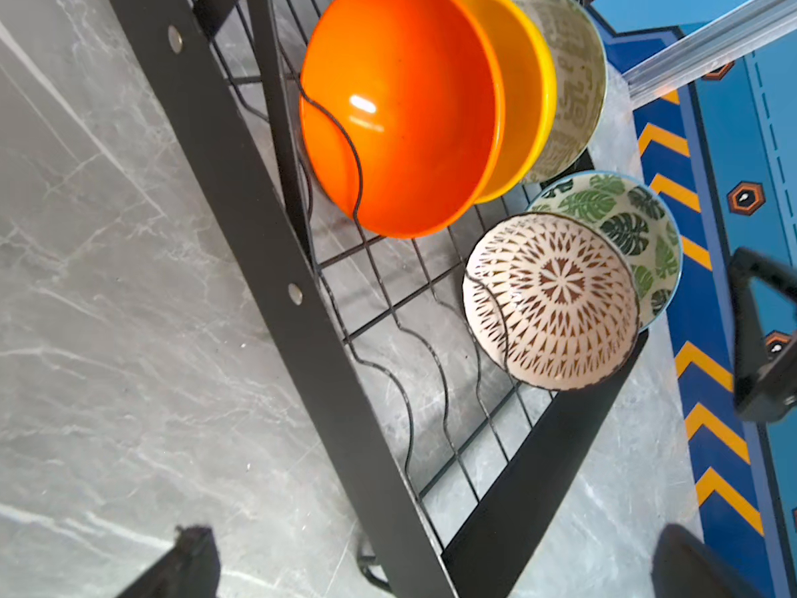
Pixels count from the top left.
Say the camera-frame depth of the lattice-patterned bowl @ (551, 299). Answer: That's 31.2 centimeters.
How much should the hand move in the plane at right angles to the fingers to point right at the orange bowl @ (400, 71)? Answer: Needs 2.1 centimeters to the left and 8.1 centimeters up to point at the orange bowl @ (400, 71).
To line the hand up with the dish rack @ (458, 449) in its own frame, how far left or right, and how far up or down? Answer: The alignment correction needed for the dish rack @ (458, 449) in the end effector's frame is 1.1 centimeters to the right and 13.2 centimeters down.
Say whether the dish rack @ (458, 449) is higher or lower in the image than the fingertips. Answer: In the image, the dish rack @ (458, 449) appears higher than the fingertips.
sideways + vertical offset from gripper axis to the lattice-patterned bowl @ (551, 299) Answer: Aligning the claw with the lattice-patterned bowl @ (551, 299) in the gripper's own frame takes 7.6 centimeters to the right and 5.4 centimeters down.
